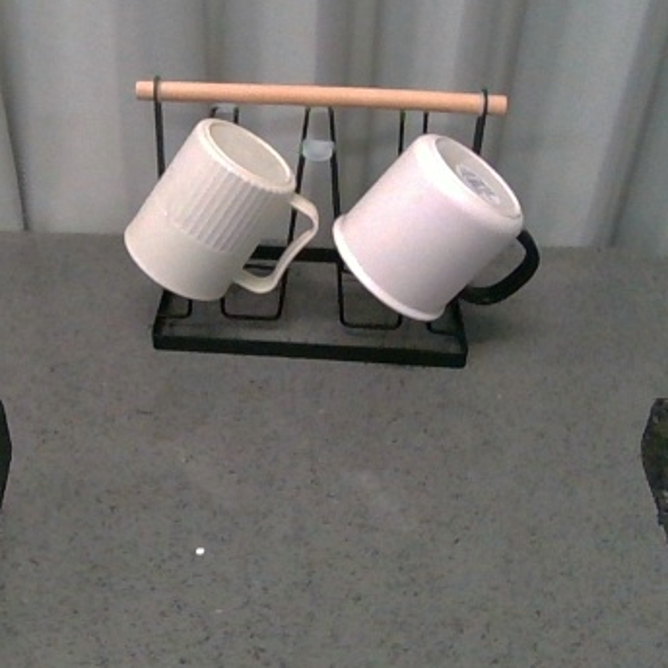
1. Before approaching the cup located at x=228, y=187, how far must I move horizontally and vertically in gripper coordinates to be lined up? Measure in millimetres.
21 millimetres to the left, 135 millimetres down
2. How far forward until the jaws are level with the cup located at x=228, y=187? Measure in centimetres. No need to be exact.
about 35 centimetres
